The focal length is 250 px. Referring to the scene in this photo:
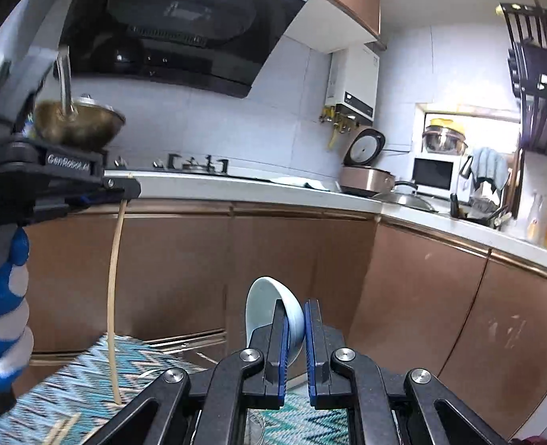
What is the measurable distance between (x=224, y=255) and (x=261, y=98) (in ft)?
2.938

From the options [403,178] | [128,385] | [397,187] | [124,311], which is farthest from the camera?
[403,178]

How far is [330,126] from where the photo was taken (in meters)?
1.402

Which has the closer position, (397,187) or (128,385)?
(128,385)

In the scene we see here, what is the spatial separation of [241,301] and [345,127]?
4.063 feet

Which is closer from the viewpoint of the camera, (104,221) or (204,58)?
(104,221)

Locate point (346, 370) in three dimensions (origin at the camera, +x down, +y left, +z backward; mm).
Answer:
(49, -24, -69)

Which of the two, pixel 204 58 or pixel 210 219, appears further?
pixel 204 58

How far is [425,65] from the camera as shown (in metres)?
1.164

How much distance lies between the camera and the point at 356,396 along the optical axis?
2.17 inches

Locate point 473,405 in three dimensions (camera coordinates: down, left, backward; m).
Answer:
(0.641, -0.701, -0.460)

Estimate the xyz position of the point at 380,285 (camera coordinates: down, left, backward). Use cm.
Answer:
(24.1, -41.6, -87.8)

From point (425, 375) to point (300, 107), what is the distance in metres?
1.390

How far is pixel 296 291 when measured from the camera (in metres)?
0.727

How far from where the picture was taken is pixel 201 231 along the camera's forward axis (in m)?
0.519

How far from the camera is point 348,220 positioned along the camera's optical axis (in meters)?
0.791

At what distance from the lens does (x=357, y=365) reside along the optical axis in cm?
6.9

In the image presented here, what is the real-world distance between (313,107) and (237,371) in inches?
57.17

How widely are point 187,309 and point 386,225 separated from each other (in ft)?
2.438

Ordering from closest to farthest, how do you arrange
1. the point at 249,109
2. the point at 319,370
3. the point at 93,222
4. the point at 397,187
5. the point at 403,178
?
the point at 319,370, the point at 93,222, the point at 397,187, the point at 249,109, the point at 403,178

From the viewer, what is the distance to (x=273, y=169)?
49.73 inches

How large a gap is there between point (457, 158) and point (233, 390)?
1437 mm

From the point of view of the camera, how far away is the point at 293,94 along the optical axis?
3.993ft
